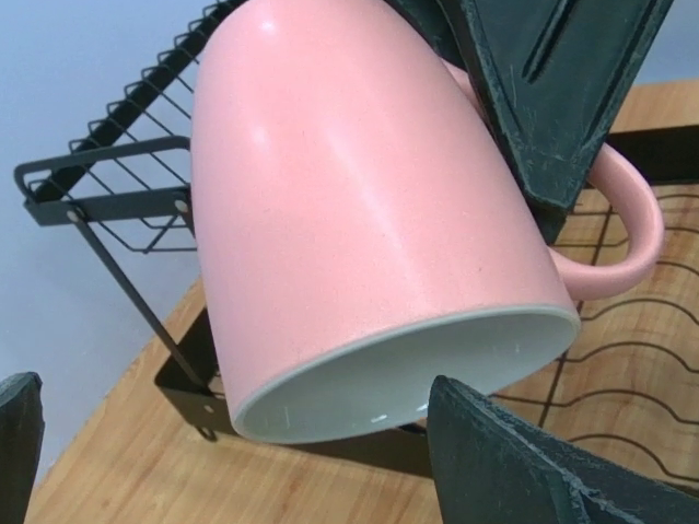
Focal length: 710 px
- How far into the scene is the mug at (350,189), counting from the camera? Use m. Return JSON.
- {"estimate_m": 0.150}
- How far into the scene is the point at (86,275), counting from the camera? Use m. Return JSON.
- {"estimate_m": 0.651}
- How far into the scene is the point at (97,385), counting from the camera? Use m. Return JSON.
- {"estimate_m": 0.664}
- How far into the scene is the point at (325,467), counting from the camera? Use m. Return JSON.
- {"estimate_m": 0.510}
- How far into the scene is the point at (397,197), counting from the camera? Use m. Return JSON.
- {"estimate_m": 0.149}
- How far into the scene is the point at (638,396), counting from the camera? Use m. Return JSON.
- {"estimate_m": 0.463}
